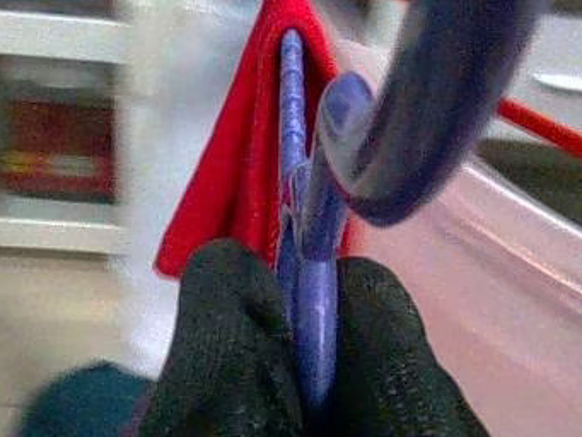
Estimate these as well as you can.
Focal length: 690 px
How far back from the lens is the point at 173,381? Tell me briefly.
0.065 metres, roughly.
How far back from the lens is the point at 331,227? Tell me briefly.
Around 0.078 metres.
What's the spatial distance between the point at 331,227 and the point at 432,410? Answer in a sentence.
I get 0.023 metres.
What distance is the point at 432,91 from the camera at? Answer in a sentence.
It's roughly 0.066 metres from the lens.
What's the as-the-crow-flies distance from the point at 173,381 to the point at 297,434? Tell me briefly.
About 0.013 metres apart.
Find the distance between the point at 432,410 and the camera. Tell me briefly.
Roughly 0.064 metres from the viewpoint.
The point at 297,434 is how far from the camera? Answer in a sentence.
It's 0.062 metres away.
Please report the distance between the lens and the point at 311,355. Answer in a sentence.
It's roughly 0.072 metres from the lens.
